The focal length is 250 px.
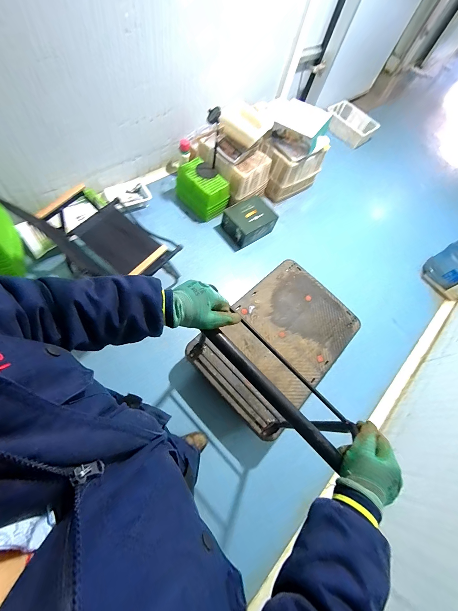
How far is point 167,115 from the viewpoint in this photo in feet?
4.887

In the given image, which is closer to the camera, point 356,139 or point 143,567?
point 143,567

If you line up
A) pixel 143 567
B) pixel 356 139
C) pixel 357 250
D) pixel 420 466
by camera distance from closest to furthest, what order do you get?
pixel 143 567 → pixel 420 466 → pixel 357 250 → pixel 356 139

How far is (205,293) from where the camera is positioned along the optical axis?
1.417 ft

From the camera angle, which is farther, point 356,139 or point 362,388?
point 356,139

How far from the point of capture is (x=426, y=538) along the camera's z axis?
2.472 ft

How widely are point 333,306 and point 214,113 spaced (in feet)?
3.906

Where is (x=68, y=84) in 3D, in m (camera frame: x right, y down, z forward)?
(-0.722, -0.992, 1.138)

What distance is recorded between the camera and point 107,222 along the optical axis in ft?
4.110

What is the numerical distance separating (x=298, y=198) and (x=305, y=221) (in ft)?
0.600

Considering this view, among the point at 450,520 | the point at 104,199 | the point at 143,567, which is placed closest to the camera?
the point at 143,567

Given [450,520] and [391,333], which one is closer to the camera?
[450,520]

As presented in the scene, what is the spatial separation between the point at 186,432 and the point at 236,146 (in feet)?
5.233

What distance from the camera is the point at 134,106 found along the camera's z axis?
4.372 feet

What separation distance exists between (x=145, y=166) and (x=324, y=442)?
1.825 metres

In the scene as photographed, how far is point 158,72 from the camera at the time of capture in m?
1.304

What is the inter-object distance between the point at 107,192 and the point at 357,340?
1816 mm

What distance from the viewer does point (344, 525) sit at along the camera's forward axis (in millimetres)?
312

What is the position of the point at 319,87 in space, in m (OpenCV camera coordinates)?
(0.727, -1.750, 2.028)

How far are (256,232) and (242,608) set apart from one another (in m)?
1.598

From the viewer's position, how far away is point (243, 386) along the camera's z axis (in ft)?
3.730

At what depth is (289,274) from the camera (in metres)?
1.429

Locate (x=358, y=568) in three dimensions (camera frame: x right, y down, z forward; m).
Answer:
(0.144, 0.292, 0.281)
